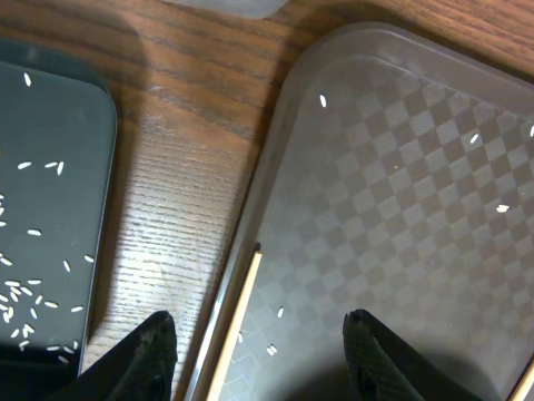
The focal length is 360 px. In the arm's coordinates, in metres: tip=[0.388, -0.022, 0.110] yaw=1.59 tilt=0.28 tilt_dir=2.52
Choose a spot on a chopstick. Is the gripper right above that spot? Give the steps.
Chopstick: at (237, 321)
Going straight down, the gripper lands at: (225, 212)
Gap right in the picture: about 0.006 m
Gap up in the picture: about -0.069 m
Picture right, in the arm's axes = (cos(yaw), sin(yaw)) = (cos(1.59), sin(1.59)) = (-0.019, 1.000)
Picture up, in the arm's axes = (-sin(yaw), cos(yaw)) = (-1.000, -0.019)
Move = gap right * picture right + gap up * picture up = 0.006 * (-0.019, 1.000) + (-0.069) * (-1.000, -0.019) = (0.069, 0.007) m
New position = tip + move = (0.388, -0.022) + (0.069, 0.007) = (0.457, -0.015) m
Distance to move = sqrt(0.069^2 + 0.007^2) = 0.069 m
Lined up (within 0.02 m)? 0.069 >= 0.02, so no
